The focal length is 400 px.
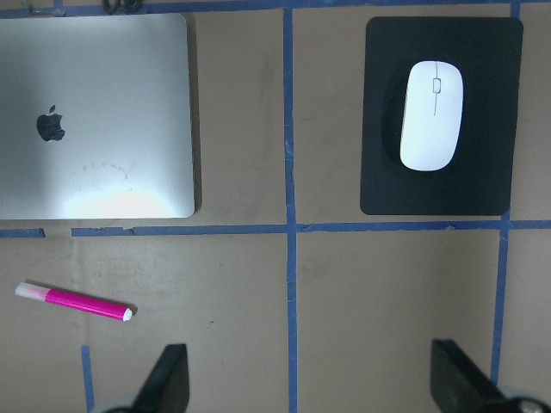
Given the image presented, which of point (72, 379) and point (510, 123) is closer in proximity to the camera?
point (510, 123)

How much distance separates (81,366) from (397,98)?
0.478 metres

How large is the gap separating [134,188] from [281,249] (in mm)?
175

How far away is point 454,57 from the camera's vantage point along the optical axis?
0.421 metres

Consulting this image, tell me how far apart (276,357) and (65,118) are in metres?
0.357

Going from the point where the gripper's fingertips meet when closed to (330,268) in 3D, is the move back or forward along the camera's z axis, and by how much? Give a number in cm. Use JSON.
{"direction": "forward", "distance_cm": 29.5}

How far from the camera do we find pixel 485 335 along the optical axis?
46.4cm

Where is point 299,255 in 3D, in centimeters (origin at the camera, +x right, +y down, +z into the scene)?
(2.5, 5.6, 45.4)

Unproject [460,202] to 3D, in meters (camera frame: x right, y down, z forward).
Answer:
(0.202, -0.004, 0.442)

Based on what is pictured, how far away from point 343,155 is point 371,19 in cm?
14.3

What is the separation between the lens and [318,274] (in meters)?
0.457

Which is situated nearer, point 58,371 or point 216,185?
point 216,185

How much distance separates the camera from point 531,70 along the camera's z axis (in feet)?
1.383

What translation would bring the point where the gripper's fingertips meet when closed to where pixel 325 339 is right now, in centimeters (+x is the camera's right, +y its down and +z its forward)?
(4.4, 9.8, 30.7)

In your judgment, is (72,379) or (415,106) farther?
(72,379)

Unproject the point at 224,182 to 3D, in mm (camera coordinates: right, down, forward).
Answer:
(-59, -26, 444)

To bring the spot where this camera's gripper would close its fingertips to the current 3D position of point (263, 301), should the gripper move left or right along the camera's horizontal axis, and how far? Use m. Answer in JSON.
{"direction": "left", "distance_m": 0.028}

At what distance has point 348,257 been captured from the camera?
1.488 feet

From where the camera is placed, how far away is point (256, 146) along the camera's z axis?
1.435 feet

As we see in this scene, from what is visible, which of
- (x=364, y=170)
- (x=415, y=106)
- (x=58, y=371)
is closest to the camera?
(x=415, y=106)

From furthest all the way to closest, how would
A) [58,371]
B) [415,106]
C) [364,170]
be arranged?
[58,371] > [364,170] > [415,106]

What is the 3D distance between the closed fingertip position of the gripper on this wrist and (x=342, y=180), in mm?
300

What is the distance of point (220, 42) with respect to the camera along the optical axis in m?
0.423

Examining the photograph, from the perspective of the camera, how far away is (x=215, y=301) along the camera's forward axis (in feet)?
1.520

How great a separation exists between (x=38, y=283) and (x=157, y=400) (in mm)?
432

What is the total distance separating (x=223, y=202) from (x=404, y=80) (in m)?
0.235

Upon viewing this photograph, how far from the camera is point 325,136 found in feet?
1.426
